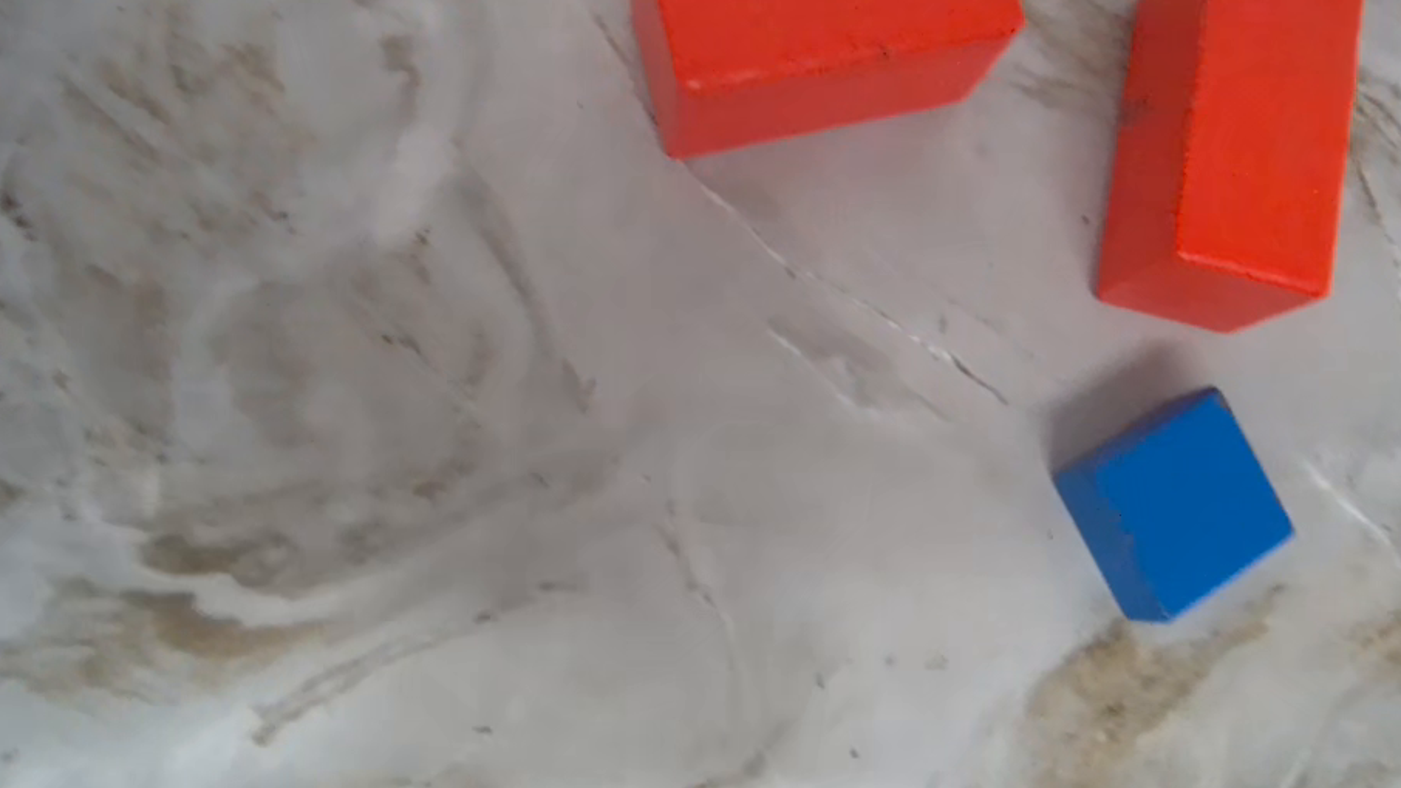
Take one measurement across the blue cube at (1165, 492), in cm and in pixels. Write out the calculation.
Real size ≈ 3.1 cm
Opposite edges: (1129, 428), (1220, 589)
Size in the image = √((1220 - 1129)² + (589 - 428)²) = 185 px
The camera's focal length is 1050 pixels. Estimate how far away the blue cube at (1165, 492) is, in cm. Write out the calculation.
Distance from the camera = focal length × real size / size in the image = 1050 × 3.1 / 185 = 17.6 cm
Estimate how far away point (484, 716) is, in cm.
17.9
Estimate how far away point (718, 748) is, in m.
0.184
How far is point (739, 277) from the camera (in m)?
0.193
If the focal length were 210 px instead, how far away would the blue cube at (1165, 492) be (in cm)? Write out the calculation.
Distance from the camera = focal length × real size / size in the image = 210 × 3.1 / 185 = 3.5 cm
